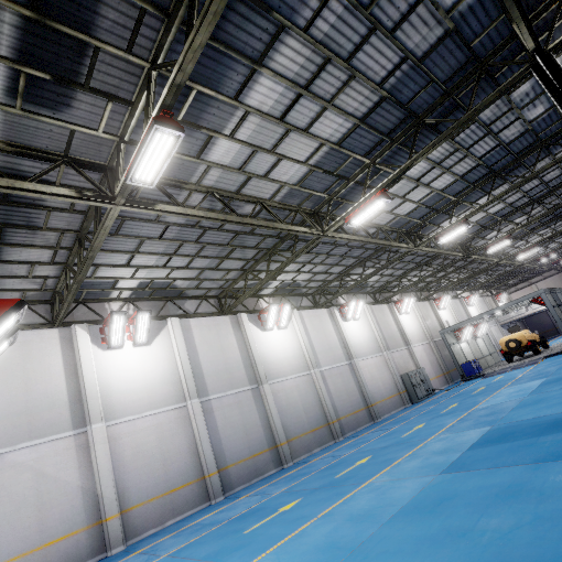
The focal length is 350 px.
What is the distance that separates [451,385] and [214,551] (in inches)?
1090

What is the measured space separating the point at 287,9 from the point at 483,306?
46901 mm

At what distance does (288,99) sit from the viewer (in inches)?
348

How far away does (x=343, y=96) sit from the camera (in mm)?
9328

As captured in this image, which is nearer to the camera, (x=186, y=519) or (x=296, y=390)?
(x=186, y=519)

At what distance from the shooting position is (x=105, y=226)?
8.95m

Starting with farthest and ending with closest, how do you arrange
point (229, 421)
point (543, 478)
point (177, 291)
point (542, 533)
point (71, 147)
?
1. point (177, 291)
2. point (229, 421)
3. point (71, 147)
4. point (543, 478)
5. point (542, 533)

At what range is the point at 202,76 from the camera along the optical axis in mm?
7588

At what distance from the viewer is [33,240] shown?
10334 mm

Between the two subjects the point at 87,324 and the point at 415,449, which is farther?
the point at 87,324

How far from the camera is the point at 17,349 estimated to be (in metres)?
12.1

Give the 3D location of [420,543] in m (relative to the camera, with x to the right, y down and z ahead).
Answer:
(2.03, 3.83, 4.89)

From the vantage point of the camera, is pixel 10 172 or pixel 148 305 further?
pixel 148 305

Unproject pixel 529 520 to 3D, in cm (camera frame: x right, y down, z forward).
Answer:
(333, 322, 453)

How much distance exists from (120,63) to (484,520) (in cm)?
977

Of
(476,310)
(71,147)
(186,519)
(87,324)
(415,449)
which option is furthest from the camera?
(476,310)

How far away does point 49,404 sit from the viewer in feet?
39.0

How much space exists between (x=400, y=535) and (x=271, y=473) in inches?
460

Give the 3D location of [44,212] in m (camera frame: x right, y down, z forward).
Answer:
(-6.27, -1.79, 9.48)

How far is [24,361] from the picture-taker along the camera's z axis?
12.1 m

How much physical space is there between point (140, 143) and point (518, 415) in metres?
12.5

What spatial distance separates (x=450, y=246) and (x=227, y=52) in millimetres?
21740

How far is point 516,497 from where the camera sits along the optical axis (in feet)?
17.4
